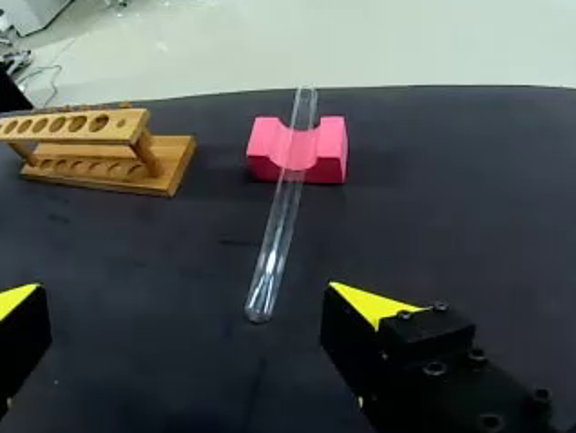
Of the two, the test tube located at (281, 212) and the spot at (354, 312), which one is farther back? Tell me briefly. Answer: It's the test tube located at (281, 212).
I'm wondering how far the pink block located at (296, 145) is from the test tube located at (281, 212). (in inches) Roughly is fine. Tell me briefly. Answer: Approximately 2in.
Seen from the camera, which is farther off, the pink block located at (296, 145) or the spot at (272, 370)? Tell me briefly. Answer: The pink block located at (296, 145), by depth.
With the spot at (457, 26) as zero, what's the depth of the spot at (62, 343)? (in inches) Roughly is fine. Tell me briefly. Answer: My estimate is -56in.
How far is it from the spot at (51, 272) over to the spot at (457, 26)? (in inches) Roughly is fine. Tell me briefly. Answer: Around 81in, point to point.
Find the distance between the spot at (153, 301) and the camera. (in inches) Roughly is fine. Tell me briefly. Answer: Depth: 12in.
